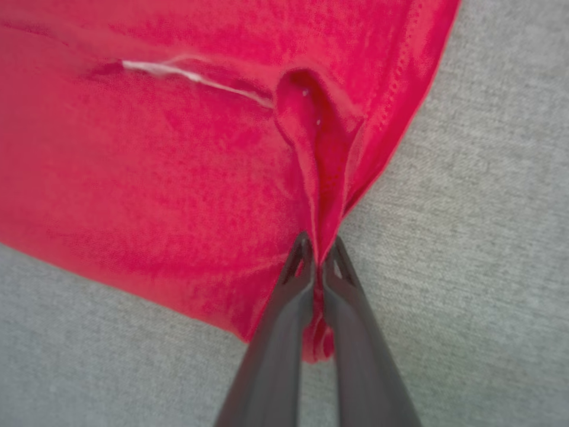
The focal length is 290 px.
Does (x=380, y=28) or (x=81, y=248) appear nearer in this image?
(x=380, y=28)

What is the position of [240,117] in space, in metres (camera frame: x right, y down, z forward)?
(-0.015, -0.032, 0.098)

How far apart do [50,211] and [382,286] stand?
5.00 inches

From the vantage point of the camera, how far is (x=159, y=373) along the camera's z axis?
11.8cm

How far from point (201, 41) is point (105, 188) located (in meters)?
0.063

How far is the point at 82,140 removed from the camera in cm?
11.1

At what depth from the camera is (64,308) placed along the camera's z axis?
0.407 ft

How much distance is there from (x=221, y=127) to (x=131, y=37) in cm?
4.5

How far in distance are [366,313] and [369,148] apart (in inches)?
1.94

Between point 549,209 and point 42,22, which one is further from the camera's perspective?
point 42,22

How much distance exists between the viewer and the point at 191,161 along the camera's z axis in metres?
0.103

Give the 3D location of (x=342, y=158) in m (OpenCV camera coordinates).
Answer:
(0.018, -0.017, 0.087)

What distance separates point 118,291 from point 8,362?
0.080m

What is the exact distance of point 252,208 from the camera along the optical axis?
0.328 ft

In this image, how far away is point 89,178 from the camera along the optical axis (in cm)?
11.2

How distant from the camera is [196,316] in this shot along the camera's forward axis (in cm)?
10.7

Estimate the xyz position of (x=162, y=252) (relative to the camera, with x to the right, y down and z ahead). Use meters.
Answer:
(-0.044, 0.014, 0.109)

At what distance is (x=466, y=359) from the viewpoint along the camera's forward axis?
9.1cm

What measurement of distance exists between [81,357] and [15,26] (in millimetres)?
134

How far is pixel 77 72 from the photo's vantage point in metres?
0.108

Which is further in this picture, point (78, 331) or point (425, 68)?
point (78, 331)
